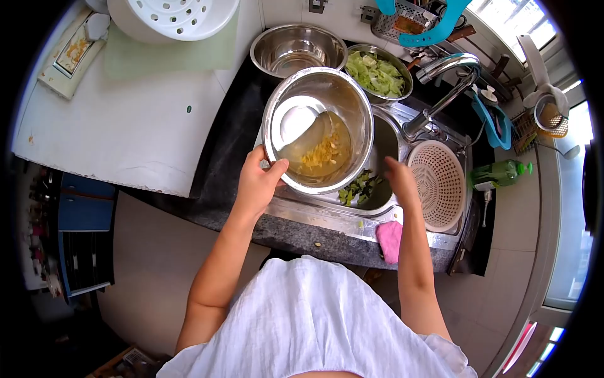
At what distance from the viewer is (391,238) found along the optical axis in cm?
49.2

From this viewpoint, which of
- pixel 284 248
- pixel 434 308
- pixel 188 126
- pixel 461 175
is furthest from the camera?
pixel 461 175

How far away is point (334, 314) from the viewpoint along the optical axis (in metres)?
0.23

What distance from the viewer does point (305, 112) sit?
20.35 inches

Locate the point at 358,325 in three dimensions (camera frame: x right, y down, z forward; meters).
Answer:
(0.071, 0.182, 0.203)

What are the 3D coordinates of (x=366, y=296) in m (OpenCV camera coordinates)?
(0.103, 0.180, 0.276)

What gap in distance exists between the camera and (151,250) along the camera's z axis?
1.74 meters

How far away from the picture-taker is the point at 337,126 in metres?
0.44

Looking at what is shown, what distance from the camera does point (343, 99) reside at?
37.3 centimetres

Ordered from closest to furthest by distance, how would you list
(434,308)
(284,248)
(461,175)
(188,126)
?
(434,308) → (188,126) → (284,248) → (461,175)

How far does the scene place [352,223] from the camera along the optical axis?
1.615 ft

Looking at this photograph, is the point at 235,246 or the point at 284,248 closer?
the point at 235,246

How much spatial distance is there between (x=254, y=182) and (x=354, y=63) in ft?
1.69

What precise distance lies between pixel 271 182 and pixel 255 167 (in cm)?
3.6

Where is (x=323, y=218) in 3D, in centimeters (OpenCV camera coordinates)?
(4.8, 7.9, 49.6)

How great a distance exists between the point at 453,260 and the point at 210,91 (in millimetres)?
899

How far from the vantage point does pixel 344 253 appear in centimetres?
49.1

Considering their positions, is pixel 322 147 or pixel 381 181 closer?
pixel 322 147

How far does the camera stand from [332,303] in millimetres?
259

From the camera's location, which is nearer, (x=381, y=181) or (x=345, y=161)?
(x=345, y=161)

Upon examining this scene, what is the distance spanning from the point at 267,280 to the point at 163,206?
0.42 meters

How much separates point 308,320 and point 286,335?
1.44 inches

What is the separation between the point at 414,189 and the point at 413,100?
409 mm
